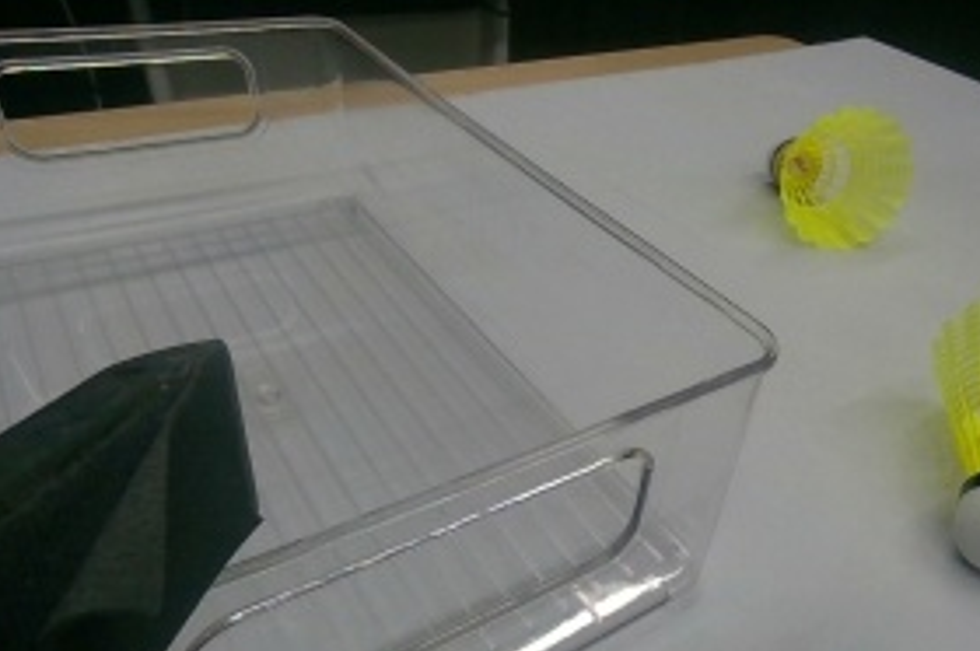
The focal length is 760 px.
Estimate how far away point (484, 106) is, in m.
0.46
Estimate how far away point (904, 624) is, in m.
0.20
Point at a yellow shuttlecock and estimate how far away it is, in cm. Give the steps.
Location: (841, 166)
Edges: (789, 216), (909, 137)
Size in the image = √((909 − 789)² + (216 − 137)²) = 144 px
Physical size ≈ 6.5 cm
Distance from the camera = focal length × physical size ÷ size in the image = 760 × 6.5 ÷ 144 = 34.3 cm
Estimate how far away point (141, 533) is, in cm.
6.8
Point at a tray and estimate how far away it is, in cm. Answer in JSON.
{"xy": [502, 372], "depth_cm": 26.3}
